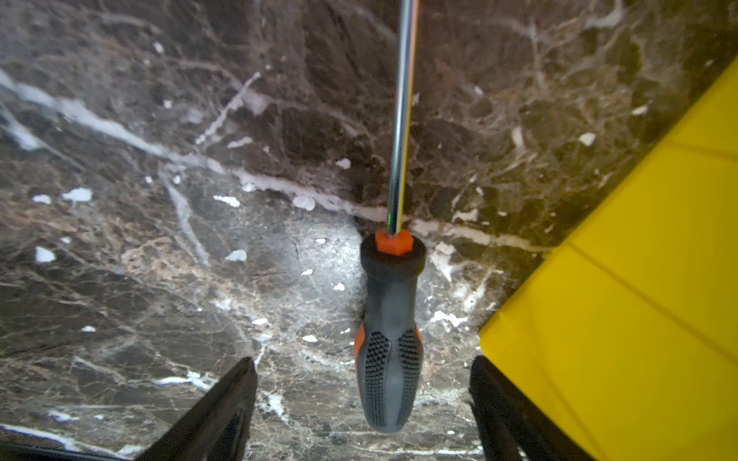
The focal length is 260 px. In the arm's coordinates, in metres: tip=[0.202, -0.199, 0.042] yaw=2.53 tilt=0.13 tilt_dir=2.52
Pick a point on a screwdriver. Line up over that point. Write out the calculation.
Screwdriver: at (389, 351)
Where the gripper would land: (355, 338)
Gap right in the image ≈ 0.012 m
Gap up in the image ≈ 0.001 m
Image right, in the arm's axes = (cos(yaw), sin(yaw)) = (cos(2.53), sin(2.53)) = (-0.819, 0.574)
Image up, in the arm's axes = (-sin(yaw), cos(yaw)) = (-0.574, -0.819)
Move = gap right × image right + gap up × image up = 0.012 × (-0.819, 0.574) + 0.001 × (-0.574, -0.819) = (-0.010, 0.006) m
Target = tip + move = (0.202, -0.199) + (-0.010, 0.006) = (0.192, -0.193) m
Length of the move = √((-0.010)² + 0.006²) = 0.012 m
Lined up already (within 0.02 m)? 0.012 < 0.02, so yes
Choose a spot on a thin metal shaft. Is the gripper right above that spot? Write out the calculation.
Thin metal shaft: at (401, 119)
Where the gripper would land: (355, 338)
Gap right in the image ≈ 0.015 m
Gap up in the image ≈ 0.079 m
Image right, in the arm's axes = (cos(yaw), sin(yaw)) = (cos(2.53), sin(2.53)) = (-0.819, 0.574)
Image up, in the arm's axes = (-sin(yaw), cos(yaw)) = (-0.574, -0.819)
Move = gap right × image right + gap up × image up = 0.015 × (-0.819, 0.574) + 0.079 × (-0.574, -0.819) = (-0.058, -0.056) m
Target = tip + move = (0.202, -0.199) + (-0.058, -0.056) = (0.144, -0.255) m
Length of the move = √((-0.058)² + (-0.056)²) = 0.081 m
Lined up (within 0.02 m)? 0.081 ≥ 0.02, so no
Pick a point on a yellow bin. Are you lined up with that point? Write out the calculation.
Yellow bin: at (639, 320)
Where the gripper would land: (355, 338)
Gap right in the image ≈ 0.088 m
Gap up in the image ≈ 0.025 m
Image right, in the arm's axes = (cos(yaw), sin(yaw)) = (cos(2.53), sin(2.53)) = (-0.819, 0.574)
Image up, in the arm's axes = (-sin(yaw), cos(yaw)) = (-0.574, -0.819)
Move = gap right × image right + gap up × image up = 0.088 × (-0.819, 0.574) + 0.025 × (-0.574, -0.819) = (-0.086, 0.030) m
Target = tip + move = (0.202, -0.199) + (-0.086, 0.030) = (0.116, -0.169) m
Length of the move = √((-0.086)² + 0.030²) = 0.091 m
Lined up (within 0.02 m)? 0.091 ≥ 0.02, so no
